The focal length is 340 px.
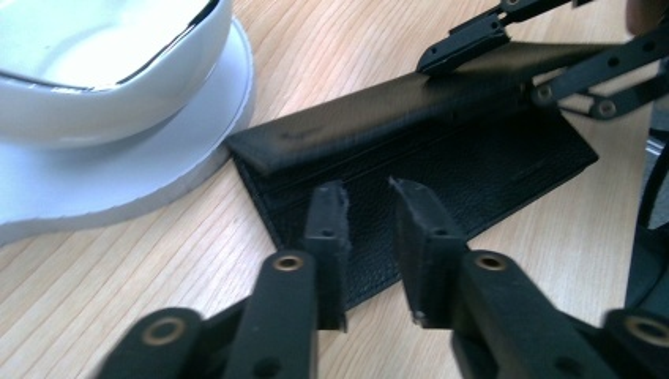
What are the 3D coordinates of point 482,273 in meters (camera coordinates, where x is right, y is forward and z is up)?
(0.029, 0.067, -0.017)

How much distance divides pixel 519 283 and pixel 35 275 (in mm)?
185

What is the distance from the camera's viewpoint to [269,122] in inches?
7.17

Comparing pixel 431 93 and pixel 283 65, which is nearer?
pixel 431 93

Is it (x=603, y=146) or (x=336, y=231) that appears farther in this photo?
(x=603, y=146)

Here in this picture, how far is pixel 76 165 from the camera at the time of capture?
0.518ft

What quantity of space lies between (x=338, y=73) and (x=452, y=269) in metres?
0.172

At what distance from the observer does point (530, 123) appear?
8.05 inches

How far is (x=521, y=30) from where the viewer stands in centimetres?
25.4

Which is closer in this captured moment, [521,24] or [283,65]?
[283,65]

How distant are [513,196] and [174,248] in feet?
0.571

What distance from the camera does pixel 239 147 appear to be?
0.163 meters

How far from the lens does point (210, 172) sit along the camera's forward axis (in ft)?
0.576

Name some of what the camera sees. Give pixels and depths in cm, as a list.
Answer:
- wallet (442,158): 18.6 cm

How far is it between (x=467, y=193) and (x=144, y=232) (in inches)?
6.40

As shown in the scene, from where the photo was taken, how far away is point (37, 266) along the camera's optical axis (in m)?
0.149

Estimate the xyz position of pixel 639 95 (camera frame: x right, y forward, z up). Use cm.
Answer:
(12.3, 13.7, 3.8)

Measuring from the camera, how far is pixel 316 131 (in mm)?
148
